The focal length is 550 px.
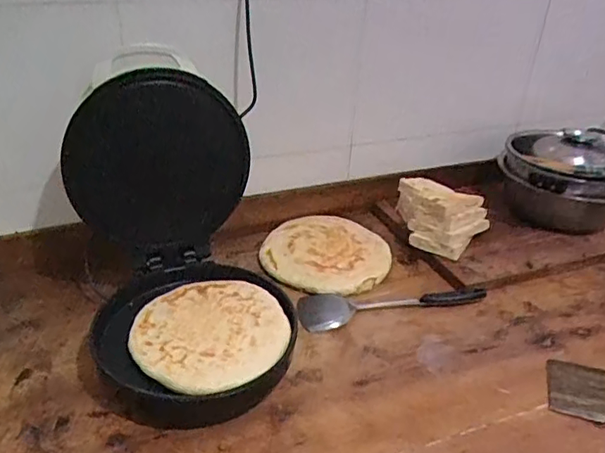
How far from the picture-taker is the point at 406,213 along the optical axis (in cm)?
111.1

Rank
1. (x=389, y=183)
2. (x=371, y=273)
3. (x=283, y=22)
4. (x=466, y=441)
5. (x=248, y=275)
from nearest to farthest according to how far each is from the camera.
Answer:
1. (x=466, y=441)
2. (x=283, y=22)
3. (x=248, y=275)
4. (x=371, y=273)
5. (x=389, y=183)

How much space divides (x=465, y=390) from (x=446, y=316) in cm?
16.2

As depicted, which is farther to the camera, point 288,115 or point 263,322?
point 288,115

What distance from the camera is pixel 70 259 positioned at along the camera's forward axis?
3.035ft

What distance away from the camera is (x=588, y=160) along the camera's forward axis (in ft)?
3.799

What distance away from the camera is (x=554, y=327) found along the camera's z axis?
96.4cm

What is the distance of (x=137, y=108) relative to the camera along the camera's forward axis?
31.31 inches

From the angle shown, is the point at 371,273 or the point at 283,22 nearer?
the point at 283,22

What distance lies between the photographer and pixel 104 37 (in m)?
0.825

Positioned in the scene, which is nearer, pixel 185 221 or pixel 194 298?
pixel 194 298

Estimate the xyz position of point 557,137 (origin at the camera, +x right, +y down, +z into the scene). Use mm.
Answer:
(581, -203, 1276)

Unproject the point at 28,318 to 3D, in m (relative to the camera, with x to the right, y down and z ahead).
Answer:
(-0.456, 0.153, 0.896)

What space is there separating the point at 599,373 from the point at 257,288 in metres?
0.549

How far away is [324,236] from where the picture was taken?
1092 millimetres

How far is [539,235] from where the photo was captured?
3.815 feet

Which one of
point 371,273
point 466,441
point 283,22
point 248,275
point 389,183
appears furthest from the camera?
point 389,183

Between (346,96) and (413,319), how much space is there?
0.395 m

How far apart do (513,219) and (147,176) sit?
73.7 cm

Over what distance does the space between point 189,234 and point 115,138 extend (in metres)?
0.206

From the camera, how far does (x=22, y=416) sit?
716 mm

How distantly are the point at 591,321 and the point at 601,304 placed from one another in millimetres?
64

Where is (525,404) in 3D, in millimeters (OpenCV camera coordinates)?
(321, 258, 807)
